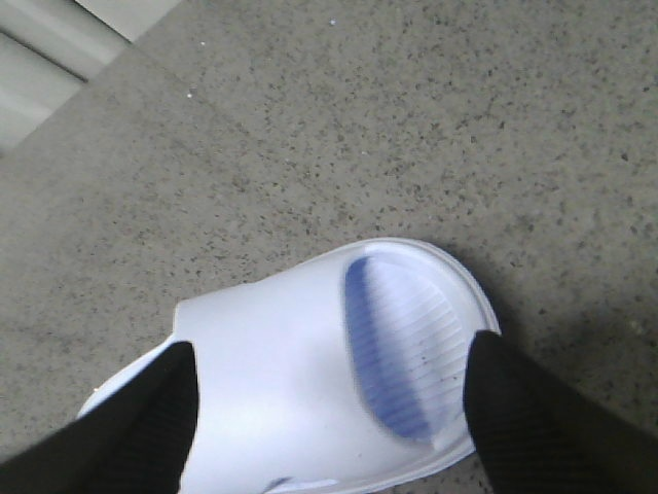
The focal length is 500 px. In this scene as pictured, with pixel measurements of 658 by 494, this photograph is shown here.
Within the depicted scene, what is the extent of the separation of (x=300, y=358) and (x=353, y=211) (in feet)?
0.314

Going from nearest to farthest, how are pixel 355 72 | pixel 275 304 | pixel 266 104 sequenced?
pixel 275 304
pixel 355 72
pixel 266 104

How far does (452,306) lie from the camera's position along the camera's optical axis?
18.3 centimetres

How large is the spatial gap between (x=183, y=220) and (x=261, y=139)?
7.8 cm

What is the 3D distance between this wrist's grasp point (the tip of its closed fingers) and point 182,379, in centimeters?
3.4

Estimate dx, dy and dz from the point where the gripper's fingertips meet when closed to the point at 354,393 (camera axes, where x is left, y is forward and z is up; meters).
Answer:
(-0.007, 0.056, -0.022)

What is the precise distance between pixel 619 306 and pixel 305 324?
11.1cm

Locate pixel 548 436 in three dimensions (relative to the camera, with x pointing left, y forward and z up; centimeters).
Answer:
(-3.4, 8.0, -3.2)

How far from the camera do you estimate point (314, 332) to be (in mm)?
189

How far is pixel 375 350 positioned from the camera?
194mm

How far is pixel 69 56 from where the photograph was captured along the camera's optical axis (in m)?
0.521

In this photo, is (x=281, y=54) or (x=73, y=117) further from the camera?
(x=73, y=117)

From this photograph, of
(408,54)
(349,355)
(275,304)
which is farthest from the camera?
(408,54)

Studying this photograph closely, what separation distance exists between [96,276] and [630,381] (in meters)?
0.350

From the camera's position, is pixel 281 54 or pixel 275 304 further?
pixel 281 54

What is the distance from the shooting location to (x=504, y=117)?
228 mm

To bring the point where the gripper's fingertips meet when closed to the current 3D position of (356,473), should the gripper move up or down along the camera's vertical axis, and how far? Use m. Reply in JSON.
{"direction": "down", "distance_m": 0.050}

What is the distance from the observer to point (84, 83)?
543 mm

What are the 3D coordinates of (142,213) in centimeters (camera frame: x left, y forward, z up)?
(14.2, 37.8, 1.7)

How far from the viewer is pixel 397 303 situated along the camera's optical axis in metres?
0.204

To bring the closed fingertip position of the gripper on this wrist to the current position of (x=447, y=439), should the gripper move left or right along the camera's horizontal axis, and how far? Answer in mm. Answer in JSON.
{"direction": "right", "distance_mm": 37}

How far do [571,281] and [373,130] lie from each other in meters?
0.131

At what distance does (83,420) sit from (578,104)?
20.9 cm

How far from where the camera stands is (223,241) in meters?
0.310

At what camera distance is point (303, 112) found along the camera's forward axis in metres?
0.312

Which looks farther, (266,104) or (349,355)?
(266,104)

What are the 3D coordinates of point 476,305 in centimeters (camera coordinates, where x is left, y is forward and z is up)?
(-5.0, 17.4, -2.4)
